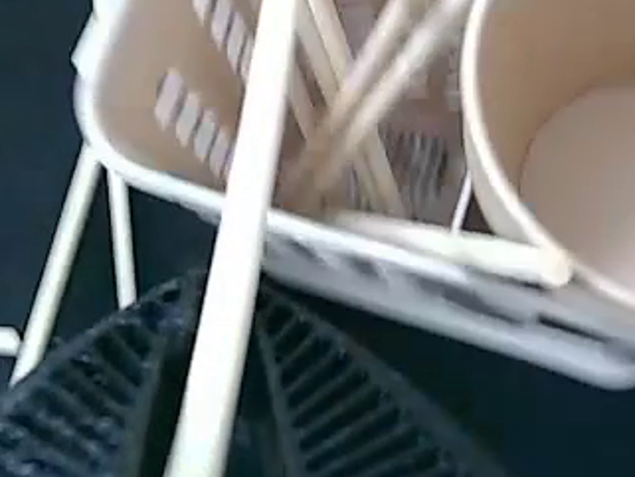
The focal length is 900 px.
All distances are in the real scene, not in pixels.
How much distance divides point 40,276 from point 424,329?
0.140 m

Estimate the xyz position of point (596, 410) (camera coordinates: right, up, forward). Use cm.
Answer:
(8.8, -5.4, 29.7)

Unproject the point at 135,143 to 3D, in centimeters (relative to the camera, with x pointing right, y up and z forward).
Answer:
(-3.8, 2.0, 18.4)

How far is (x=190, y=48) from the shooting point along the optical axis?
205mm

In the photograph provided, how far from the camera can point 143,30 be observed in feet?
0.608

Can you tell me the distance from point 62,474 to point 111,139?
0.090 m

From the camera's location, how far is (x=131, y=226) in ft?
1.061

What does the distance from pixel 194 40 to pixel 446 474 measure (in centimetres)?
13.8

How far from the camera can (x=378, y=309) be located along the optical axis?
30.4cm

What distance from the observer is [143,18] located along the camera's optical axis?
18.4cm

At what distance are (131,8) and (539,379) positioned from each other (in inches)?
7.39

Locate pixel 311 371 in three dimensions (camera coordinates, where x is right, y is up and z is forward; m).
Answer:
(-0.001, -0.016, 0.110)

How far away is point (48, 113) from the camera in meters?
0.333

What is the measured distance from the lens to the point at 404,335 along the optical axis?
307 millimetres

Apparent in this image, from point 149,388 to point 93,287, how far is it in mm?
225

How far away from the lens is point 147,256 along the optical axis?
32.2cm

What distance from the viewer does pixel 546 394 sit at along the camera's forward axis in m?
0.300
